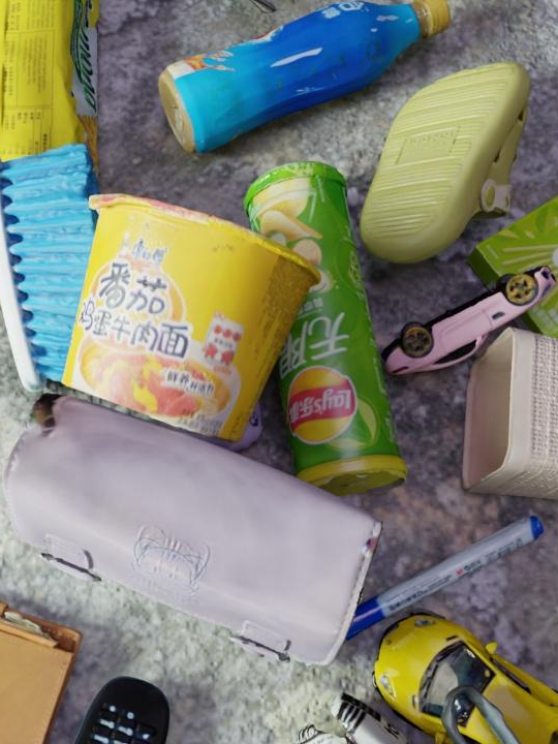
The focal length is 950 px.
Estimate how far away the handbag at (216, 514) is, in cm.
54.1
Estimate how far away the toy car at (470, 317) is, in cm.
61.8
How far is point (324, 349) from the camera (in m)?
0.584
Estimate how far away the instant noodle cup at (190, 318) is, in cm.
54.8
